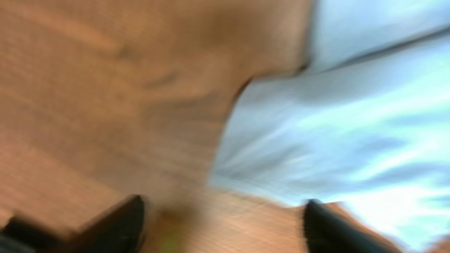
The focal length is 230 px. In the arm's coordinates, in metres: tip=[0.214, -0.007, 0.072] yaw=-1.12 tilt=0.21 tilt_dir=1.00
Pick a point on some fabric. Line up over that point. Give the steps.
Fabric: at (336, 137)
Spot straight below the gripper: (236, 143)
Offset right in the picture ~ 0.070 m
Offset up in the picture ~ 0.009 m
Picture right, in the arm's axes = (cos(yaw), sin(yaw)) = (cos(-1.12), sin(-1.12)) = (0.436, -0.900)
Picture up, in the arm's axes = (-sin(yaw), cos(yaw)) = (0.900, 0.436)
Move = offset right * picture right + offset up * picture up = 0.070 * (0.436, -0.900) + 0.009 * (0.900, 0.436) = (0.039, -0.059) m
Goal = tip + move = (0.214, -0.007) + (0.039, -0.059) = (0.253, -0.066) m
Distance to move = sqrt(0.039**2 + (-0.059)**2) = 0.071 m
Lined up before the move (within 0.02 m)? 0.071 >= 0.02, so no
